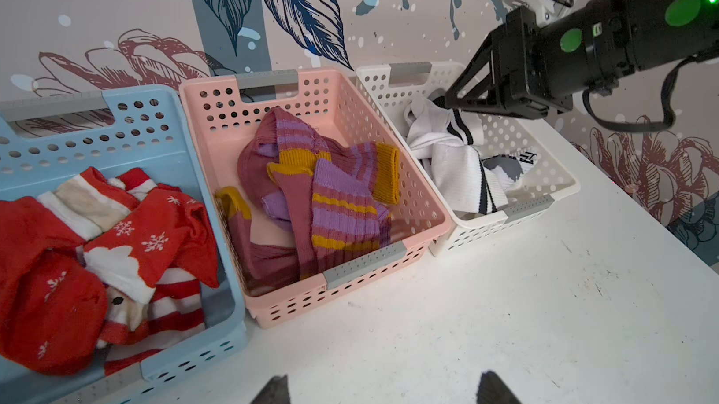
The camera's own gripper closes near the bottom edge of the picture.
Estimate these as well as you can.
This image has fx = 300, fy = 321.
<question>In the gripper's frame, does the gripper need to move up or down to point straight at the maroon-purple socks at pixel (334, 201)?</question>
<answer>down</answer>
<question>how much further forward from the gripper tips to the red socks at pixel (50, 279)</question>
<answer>about 14.6 cm</answer>
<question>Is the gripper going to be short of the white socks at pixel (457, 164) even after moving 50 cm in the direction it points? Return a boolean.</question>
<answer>false</answer>
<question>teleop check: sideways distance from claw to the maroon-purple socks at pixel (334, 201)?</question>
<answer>5.1 cm left</answer>
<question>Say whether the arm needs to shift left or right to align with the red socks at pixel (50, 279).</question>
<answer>left</answer>
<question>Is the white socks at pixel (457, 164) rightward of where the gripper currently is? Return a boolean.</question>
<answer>true</answer>
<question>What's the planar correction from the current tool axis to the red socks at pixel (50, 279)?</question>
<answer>28.8 cm left and 7.4 cm down</answer>
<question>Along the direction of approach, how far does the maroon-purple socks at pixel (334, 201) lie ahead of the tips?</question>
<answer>about 24.6 cm</answer>
